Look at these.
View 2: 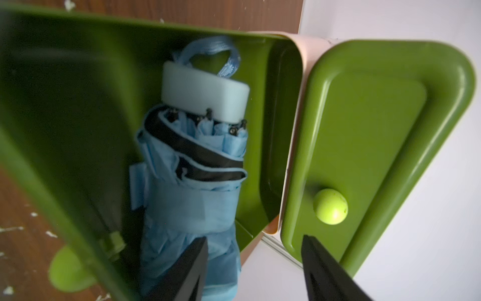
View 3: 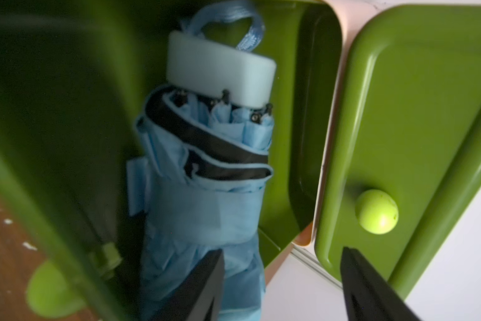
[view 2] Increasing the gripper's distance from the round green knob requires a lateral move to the left.
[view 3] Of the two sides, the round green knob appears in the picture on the right.
